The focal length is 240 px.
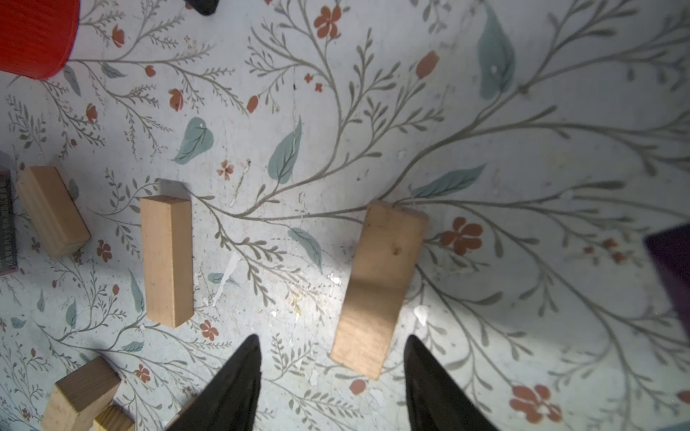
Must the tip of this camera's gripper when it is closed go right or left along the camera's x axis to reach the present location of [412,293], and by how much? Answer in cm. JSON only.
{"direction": "right", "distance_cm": 3.9}

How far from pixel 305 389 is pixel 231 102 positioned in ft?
0.525

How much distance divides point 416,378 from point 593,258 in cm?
7.9

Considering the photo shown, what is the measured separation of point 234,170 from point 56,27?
14.5cm

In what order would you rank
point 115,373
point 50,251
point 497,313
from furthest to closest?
point 115,373
point 50,251
point 497,313

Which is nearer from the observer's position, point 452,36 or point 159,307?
point 452,36

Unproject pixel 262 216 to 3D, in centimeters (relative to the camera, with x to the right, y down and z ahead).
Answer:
(-3.9, 0.3, 13.5)

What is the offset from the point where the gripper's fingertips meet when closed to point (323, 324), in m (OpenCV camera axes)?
(-0.004, 0.009, 0.039)

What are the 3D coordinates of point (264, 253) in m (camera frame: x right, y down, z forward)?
(-0.039, 0.023, 0.139)

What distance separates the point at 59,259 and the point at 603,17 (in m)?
0.363

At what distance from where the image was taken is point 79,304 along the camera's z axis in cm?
20.7

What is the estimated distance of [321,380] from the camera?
140 mm

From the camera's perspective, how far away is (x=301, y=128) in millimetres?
120

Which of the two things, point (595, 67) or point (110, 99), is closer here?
point (595, 67)

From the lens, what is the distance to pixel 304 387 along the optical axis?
14.4 centimetres

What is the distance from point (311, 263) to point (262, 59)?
10.0 cm

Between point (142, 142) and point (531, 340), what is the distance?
0.760 feet

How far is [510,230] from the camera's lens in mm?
98

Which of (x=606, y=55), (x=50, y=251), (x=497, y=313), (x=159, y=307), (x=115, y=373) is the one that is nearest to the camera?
(x=606, y=55)

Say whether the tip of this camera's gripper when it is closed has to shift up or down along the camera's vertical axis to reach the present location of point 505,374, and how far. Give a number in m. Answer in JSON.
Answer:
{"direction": "down", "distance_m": 0.018}

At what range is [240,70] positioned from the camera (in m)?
0.126

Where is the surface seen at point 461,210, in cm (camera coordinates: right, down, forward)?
(5.5, 0.0, 10.3)

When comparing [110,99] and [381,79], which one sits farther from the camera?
[110,99]

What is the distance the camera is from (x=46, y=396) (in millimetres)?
254

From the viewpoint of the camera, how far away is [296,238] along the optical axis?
0.131 meters

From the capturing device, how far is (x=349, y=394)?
13.5 cm

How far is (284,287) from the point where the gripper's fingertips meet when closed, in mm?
52
